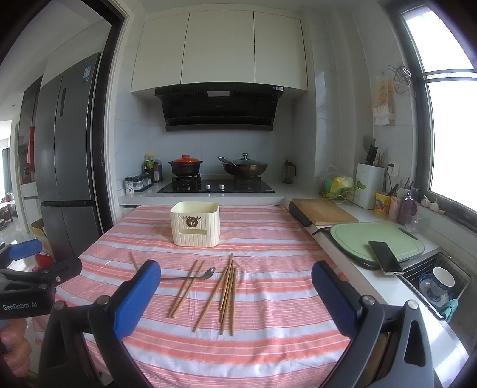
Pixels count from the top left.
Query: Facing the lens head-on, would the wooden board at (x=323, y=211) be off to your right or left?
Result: Left
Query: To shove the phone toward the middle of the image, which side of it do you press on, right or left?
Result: Right
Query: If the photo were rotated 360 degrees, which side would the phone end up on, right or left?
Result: Right
